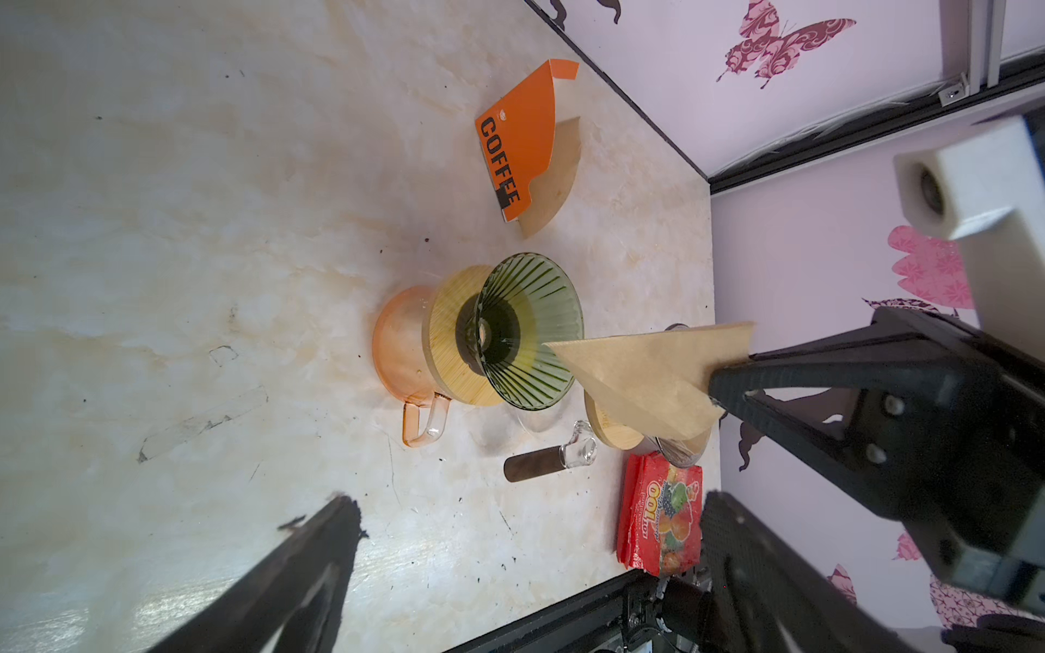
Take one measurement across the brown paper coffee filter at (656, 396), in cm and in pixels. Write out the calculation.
True size ≈ 5.7 cm
Edge pixels: (650, 333), (661, 437)
Apparent size = sqrt((661 - 650)^2 + (437 - 333)^2) = 105 px
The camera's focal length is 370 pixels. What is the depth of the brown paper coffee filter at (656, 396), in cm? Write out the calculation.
Depth = focal length * true size / apparent size = 370 * 5.7 / 105 = 20.1 cm
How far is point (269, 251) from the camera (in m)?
0.27
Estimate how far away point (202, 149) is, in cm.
25.3
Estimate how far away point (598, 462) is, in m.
0.49
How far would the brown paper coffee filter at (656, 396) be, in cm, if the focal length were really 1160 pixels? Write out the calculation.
Depth = focal length * true size / apparent size = 1160 * 5.7 / 105 = 63.0 cm
